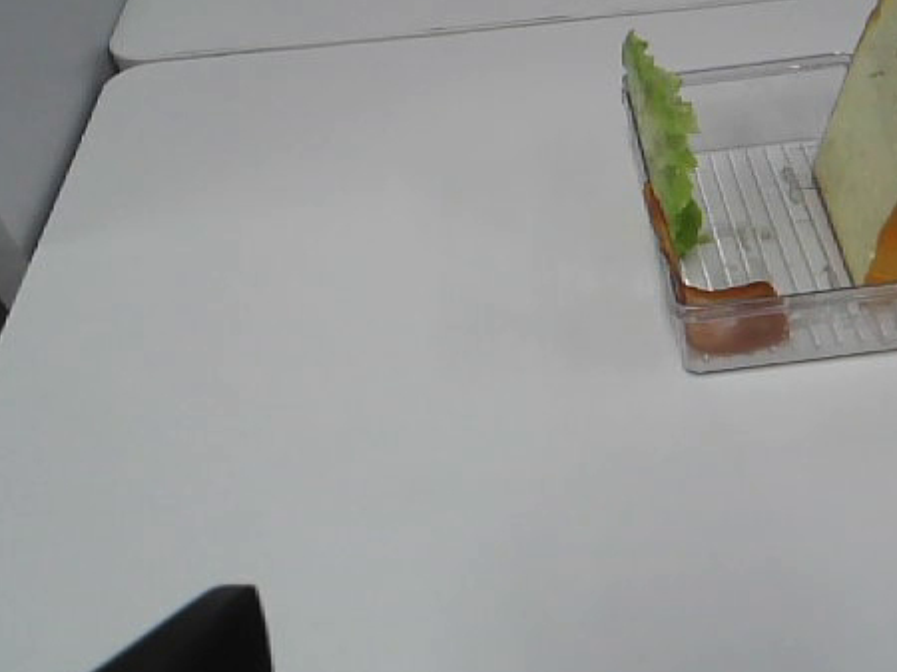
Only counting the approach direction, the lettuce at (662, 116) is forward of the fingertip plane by 39 centimeters.
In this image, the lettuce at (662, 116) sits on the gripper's right.
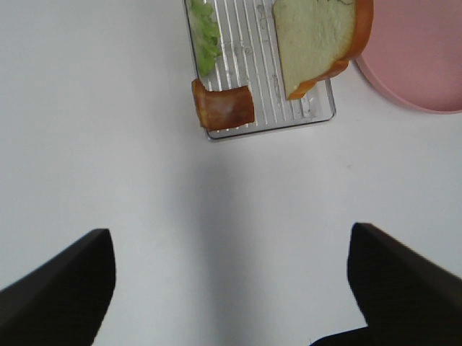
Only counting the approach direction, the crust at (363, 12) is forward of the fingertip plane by 20 centimeters.
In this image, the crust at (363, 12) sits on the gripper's right.
